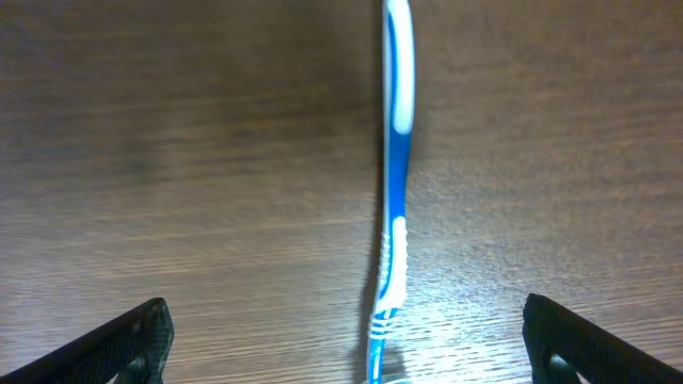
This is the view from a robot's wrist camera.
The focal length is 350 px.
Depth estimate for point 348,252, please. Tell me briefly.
Somewhere near 14.5 centimetres.

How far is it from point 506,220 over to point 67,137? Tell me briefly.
approx 17.8 centimetres

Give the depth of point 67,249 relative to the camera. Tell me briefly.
Roughly 13.6 centimetres.

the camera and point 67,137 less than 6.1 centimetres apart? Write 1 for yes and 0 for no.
0

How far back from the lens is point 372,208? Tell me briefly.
14.2 centimetres.

